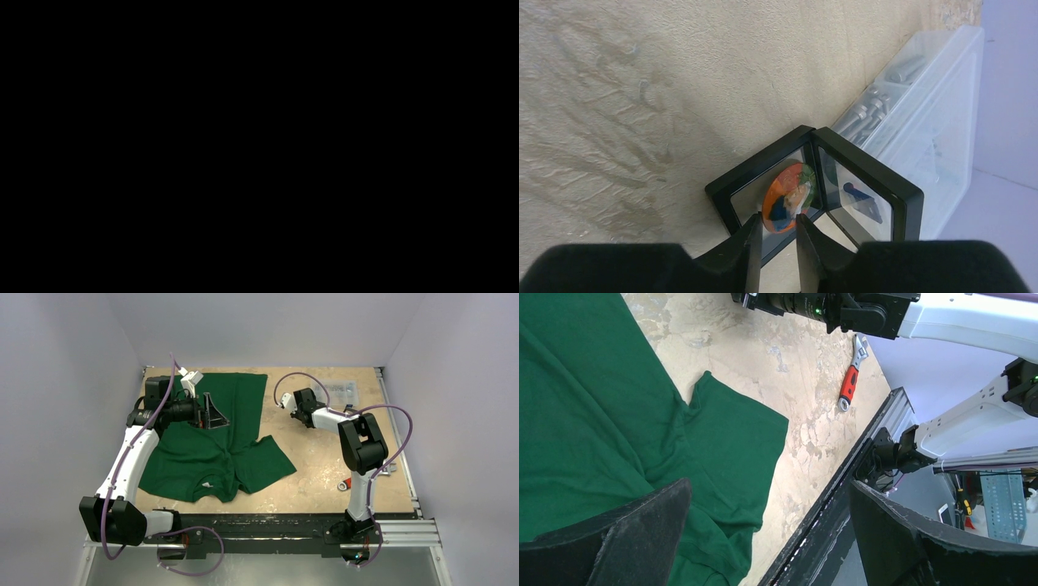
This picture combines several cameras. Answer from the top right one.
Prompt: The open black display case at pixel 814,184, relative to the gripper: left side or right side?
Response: Right.

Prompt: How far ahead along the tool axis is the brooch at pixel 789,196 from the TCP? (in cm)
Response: 0.6 centimeters.

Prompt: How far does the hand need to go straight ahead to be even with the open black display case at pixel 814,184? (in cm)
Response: 1.8 centimeters.

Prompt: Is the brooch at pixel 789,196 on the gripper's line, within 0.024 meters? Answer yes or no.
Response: Yes.

